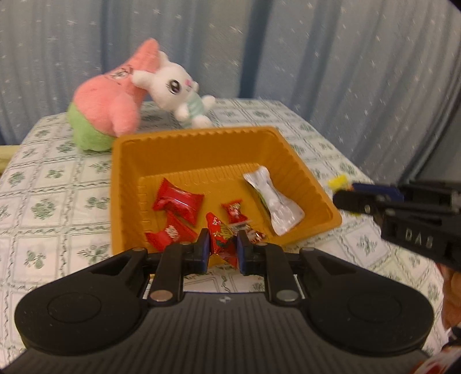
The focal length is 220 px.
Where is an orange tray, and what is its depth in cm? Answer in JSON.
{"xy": [207, 161], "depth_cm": 35.9}
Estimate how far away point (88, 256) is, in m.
0.221
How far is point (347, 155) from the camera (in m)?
0.874
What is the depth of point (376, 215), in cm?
13.1
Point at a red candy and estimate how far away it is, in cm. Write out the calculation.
Position in the image: (173, 199)
Edges: (157, 193), (199, 209)
Size in pixels = √((199 - 157)² + (209 - 193)²) = 45 px
True size ≈ 6.0 cm
Depth = focal length · true size / size in pixels = 220 · 6.0 / 45 = 29.3 cm
